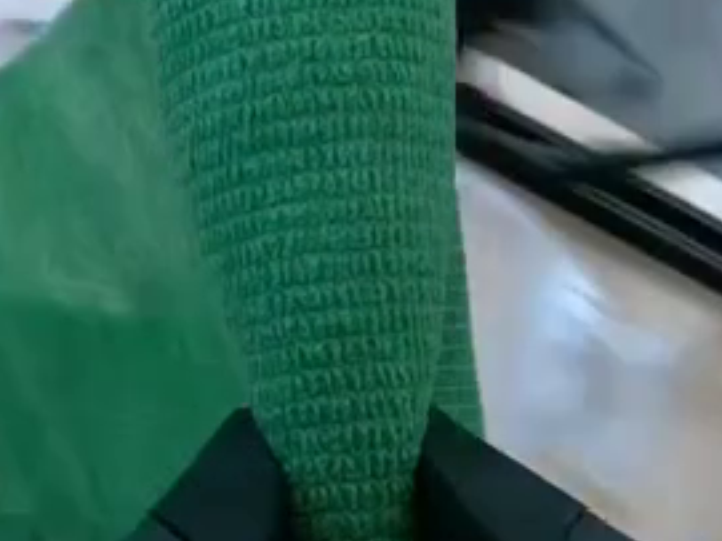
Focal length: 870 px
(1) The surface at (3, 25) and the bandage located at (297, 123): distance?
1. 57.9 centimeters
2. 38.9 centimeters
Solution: 1. 57.9 centimeters
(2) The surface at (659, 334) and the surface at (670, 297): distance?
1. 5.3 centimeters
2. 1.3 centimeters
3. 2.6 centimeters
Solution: 1. 5.3 centimeters
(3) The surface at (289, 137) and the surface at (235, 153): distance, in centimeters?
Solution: 0.6 centimeters
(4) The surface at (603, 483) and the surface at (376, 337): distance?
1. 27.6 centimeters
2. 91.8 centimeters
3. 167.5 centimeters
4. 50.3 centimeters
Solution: 4. 50.3 centimeters
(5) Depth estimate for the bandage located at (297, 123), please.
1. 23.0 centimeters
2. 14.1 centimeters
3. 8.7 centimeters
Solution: 3. 8.7 centimeters
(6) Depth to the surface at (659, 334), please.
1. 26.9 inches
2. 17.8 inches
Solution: 1. 26.9 inches
